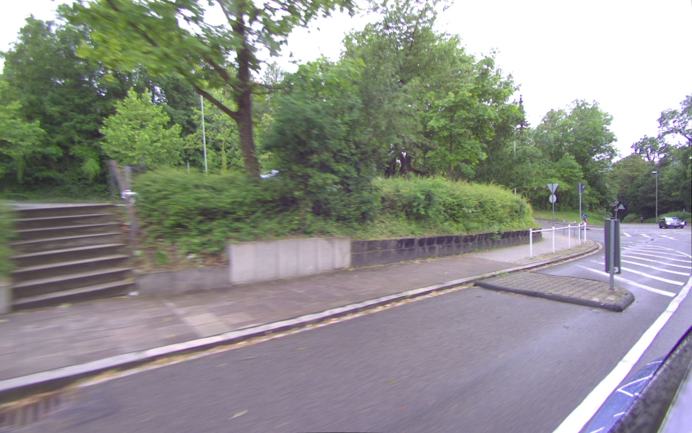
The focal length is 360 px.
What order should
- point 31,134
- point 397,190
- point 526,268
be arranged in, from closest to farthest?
point 526,268
point 397,190
point 31,134

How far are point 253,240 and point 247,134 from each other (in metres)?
3.08

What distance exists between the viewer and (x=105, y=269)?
586 centimetres

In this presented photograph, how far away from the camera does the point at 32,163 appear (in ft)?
123

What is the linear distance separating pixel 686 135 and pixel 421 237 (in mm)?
73837

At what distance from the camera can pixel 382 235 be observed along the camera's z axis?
9.52 metres

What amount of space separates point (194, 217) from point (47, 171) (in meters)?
42.8

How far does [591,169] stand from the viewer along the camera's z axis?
1946 inches

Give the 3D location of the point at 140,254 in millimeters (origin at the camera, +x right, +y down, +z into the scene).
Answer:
(-3475, 708, 6199)

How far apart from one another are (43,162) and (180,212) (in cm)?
4273

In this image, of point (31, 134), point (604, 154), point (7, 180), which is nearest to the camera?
point (31, 134)

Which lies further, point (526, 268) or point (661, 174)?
point (661, 174)

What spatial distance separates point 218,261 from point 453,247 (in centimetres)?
760

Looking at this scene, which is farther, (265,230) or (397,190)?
(397,190)

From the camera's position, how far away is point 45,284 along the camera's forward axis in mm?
5209

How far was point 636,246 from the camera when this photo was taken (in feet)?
53.3

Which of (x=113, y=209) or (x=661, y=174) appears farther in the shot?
(x=661, y=174)

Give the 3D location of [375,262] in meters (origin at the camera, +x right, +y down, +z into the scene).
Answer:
(0.86, 1.23, 9.06)

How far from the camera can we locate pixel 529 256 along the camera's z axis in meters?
11.4

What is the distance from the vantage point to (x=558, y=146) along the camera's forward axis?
1899 inches

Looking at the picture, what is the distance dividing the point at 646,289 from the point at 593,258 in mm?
5363

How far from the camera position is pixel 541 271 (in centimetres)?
861

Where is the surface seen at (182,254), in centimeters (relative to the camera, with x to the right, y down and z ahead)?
(-285, 73, 642)
